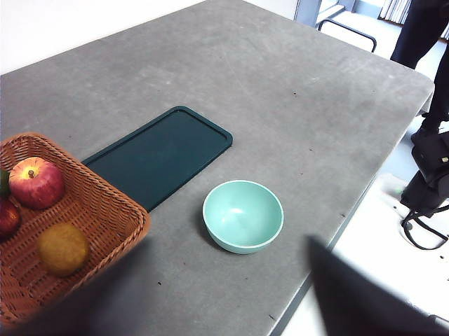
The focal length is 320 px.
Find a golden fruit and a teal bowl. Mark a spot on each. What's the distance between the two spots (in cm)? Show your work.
Golden fruit: pixel (64, 246), depth ≈ 40.9 cm
Teal bowl: pixel (243, 216), depth ≈ 52.0 cm
Difference across the image ≈ 23.5 cm
Depth difference = 52.0 − 40.9 = 11.1 cm
Total distance = √(difference across the image² + depth difference²) = √(23.5² + 11.1²) = 26.0 cm
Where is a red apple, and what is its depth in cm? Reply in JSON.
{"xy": [35, 182], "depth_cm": 45.0}
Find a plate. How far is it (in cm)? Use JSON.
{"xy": [158, 155], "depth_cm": 60.5}
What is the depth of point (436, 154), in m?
0.48
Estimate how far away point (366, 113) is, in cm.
76.4
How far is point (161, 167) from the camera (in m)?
0.58
